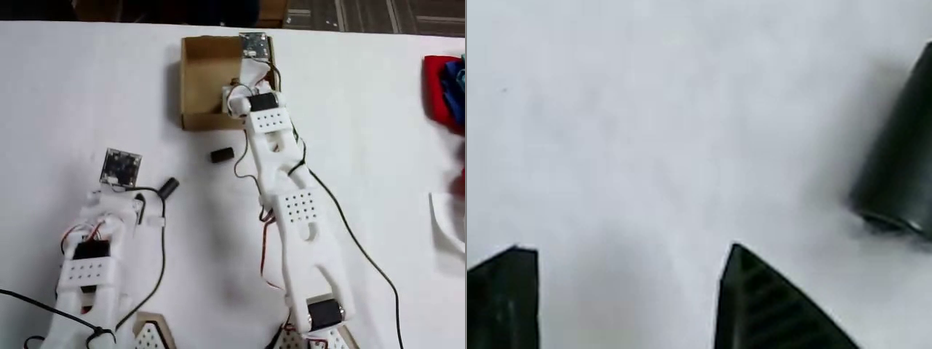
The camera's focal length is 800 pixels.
Along the camera's viewing axis, the point at <631, 171> is 16 cm out.
Looking through the camera, the point at <758, 198> is about 16 cm away.
The depth at the point at <619, 228> is 16 cm.
